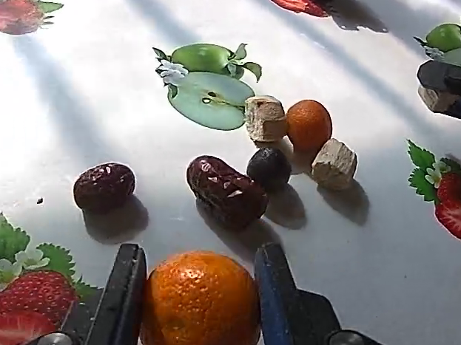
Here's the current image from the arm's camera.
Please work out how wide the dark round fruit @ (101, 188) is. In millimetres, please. Somewhere near 31 millimetres.
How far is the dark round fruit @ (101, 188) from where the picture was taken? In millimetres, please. Looks like 213 millimetres.
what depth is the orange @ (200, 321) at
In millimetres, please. About 104 millimetres.
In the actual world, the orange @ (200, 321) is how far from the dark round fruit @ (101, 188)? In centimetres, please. My estimate is 12.1 centimetres.
